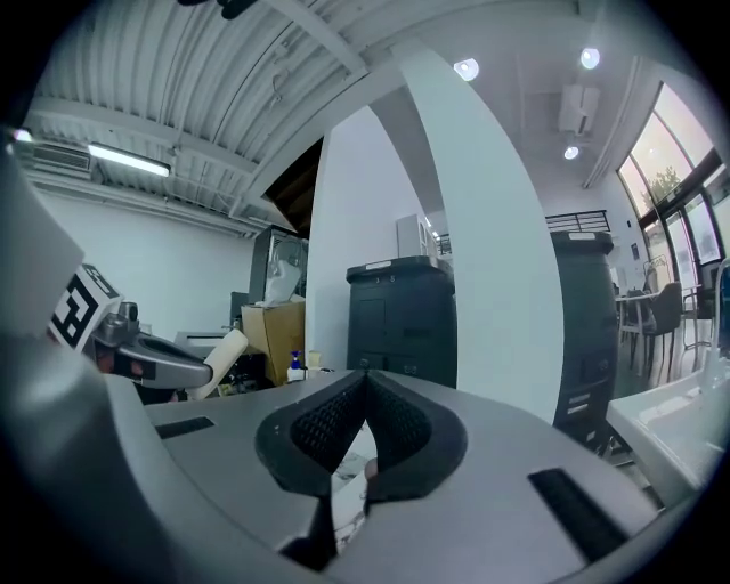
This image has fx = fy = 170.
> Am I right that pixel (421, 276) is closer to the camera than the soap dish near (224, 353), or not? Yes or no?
no
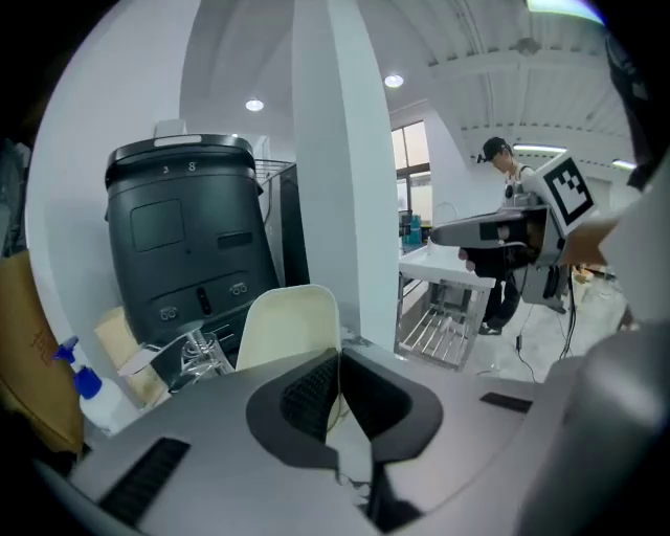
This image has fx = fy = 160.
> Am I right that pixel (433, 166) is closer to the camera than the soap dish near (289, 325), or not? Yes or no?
no
